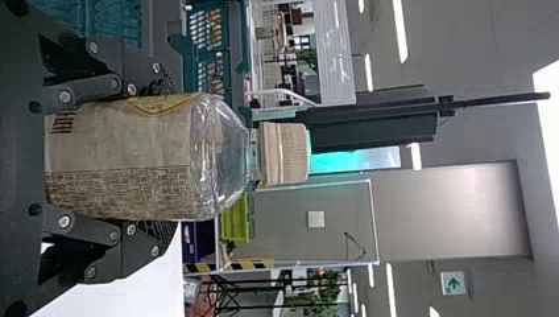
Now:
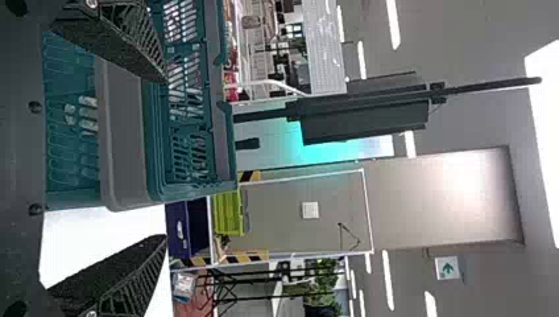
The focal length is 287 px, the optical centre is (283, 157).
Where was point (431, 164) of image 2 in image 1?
[437, 177]
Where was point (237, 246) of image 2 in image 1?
[242, 253]
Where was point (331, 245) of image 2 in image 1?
[336, 254]
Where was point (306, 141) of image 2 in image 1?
[314, 150]
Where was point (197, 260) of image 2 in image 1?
[201, 266]
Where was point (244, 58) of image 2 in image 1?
[257, 68]
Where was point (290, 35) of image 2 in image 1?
[298, 46]
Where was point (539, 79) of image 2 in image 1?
[548, 95]
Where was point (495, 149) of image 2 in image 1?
[502, 164]
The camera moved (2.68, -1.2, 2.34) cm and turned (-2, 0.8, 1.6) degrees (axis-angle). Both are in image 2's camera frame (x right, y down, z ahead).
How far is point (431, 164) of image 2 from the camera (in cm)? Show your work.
Match in image 1: (437, 177)
Lens distortion: small
Without the rotation = (437, 177) rotated by (2, -0.8, -1.6) degrees = (432, 163)
Shift in x = 432 - 431 = 1 px, too small to triangulate
Estimated depth ≈ 221.2 cm
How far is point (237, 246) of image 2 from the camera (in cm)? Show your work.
Match in image 1: (242, 253)
Lens distortion: small
Without the rotation = (242, 253) rotated by (2, -0.8, -1.6) degrees = (241, 243)
Shift in x = 241 - 237 = 4 px, too small to triangulate
Estimated depth ≈ 232.0 cm
